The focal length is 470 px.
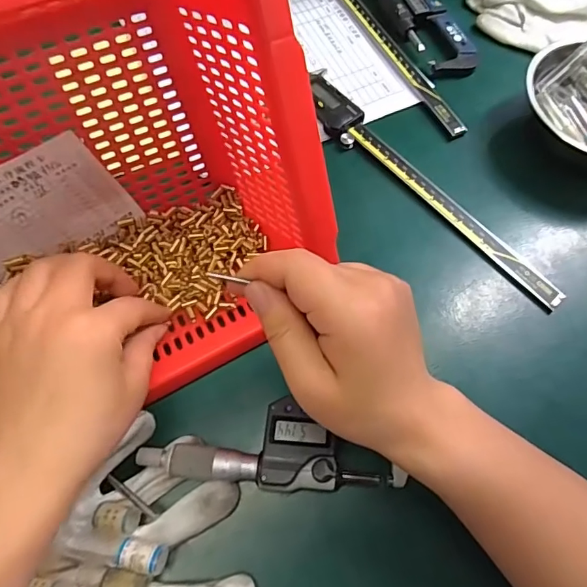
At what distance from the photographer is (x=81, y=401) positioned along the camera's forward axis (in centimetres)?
23.4

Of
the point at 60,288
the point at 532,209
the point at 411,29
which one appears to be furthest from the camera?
the point at 411,29

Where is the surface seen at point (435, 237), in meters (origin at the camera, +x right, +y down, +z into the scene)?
(0.109, -0.045, 0.349)

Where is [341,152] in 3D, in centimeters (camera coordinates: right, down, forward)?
(4.2, -11.9, 37.9)

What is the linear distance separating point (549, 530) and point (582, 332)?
153mm

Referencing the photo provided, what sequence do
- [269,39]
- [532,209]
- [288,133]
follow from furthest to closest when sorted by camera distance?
1. [532,209]
2. [288,133]
3. [269,39]

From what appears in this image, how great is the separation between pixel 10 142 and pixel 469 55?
0.37 metres

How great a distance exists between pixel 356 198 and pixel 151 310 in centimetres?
18.3

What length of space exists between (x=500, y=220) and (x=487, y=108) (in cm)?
10.9

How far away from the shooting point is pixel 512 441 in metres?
0.24

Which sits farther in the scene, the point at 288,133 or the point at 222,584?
the point at 222,584

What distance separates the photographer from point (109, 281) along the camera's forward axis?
28.5 centimetres

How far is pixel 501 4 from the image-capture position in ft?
1.42

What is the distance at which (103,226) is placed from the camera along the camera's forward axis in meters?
0.32

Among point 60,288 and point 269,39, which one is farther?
point 60,288

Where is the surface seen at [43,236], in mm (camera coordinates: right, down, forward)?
(-152, -39, 303)

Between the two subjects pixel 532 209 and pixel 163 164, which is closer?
pixel 163 164

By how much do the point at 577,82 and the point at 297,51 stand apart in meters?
0.30

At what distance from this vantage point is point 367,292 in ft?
0.66

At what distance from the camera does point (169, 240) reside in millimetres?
332

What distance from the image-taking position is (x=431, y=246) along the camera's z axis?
1.140ft

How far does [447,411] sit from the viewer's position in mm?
230

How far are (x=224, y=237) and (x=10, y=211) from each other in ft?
0.42
